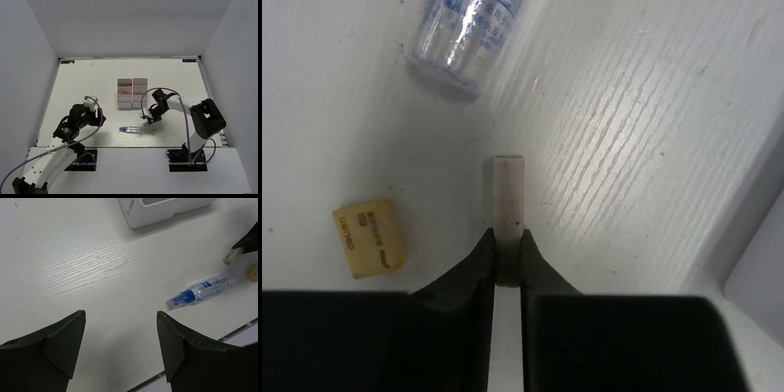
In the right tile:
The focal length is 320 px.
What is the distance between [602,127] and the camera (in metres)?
0.14

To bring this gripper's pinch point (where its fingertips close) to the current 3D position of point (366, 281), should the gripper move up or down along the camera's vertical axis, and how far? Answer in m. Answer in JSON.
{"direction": "down", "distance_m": 0.023}

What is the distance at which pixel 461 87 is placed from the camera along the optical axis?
0.428 ft

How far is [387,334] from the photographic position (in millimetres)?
35

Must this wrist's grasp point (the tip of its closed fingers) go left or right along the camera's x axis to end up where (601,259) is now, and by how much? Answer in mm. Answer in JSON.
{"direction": "right", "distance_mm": 44}

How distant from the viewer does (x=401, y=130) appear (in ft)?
0.46

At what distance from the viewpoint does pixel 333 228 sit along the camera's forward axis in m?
0.15

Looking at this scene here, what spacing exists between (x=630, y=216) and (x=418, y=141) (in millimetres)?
102

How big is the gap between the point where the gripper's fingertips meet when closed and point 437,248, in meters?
0.04

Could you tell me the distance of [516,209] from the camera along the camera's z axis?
13.3 centimetres

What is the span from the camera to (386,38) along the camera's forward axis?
13.3 centimetres

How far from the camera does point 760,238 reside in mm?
144

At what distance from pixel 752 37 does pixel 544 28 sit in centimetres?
8.8

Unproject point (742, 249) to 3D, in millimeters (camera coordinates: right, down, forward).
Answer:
(105, 23, 152)

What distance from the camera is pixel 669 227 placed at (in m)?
0.15

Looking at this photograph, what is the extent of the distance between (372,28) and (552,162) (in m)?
0.10

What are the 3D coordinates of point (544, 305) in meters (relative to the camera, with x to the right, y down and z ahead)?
(0.002, 0.011, 0.035)

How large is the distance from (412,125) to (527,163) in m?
0.05

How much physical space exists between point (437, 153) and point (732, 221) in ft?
0.46

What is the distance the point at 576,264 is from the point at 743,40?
12.0cm

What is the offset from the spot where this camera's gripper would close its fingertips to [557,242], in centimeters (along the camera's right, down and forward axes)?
(2.2, 0.3, 0.2)

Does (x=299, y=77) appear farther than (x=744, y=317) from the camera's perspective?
No

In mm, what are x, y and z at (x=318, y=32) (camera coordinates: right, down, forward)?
(-86, -70, 133)
